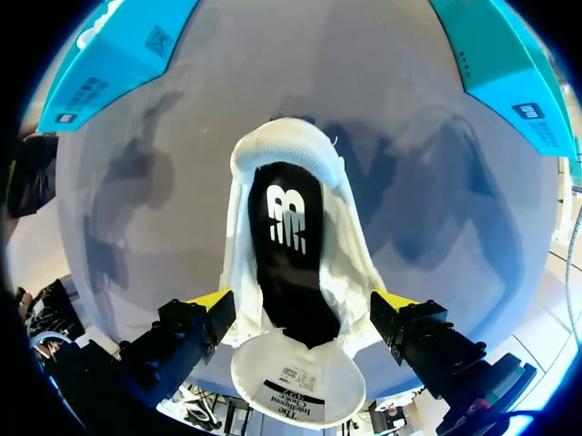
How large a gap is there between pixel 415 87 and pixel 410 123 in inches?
2.06

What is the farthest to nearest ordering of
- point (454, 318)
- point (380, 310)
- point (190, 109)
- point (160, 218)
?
point (454, 318), point (160, 218), point (190, 109), point (380, 310)

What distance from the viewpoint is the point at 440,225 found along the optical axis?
0.192 meters

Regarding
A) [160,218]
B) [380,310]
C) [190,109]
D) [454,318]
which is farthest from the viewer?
[454,318]

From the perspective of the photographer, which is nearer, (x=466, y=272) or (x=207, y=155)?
(x=207, y=155)

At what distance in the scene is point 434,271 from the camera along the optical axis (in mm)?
207

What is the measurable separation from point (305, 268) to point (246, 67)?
218 millimetres

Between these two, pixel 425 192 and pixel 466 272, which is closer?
pixel 425 192

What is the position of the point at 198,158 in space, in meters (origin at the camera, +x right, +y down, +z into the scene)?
(-0.113, -0.070, 0.175)

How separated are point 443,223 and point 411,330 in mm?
186

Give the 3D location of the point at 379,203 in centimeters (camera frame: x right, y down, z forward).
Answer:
(7.8, -2.1, 18.6)

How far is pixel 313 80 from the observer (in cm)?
15.5

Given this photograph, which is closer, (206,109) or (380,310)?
(380,310)

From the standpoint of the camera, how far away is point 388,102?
159 mm

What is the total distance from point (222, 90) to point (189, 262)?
8.09 inches

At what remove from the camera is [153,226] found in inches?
7.65

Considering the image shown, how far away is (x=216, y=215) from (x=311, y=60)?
0.198 meters

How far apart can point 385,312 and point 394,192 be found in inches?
5.33

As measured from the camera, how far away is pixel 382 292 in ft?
0.315

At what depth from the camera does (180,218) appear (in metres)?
0.191

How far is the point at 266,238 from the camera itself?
0.524ft

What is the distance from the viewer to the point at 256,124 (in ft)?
0.550

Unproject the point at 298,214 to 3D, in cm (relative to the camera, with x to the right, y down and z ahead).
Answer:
(-0.4, -0.7, 15.4)
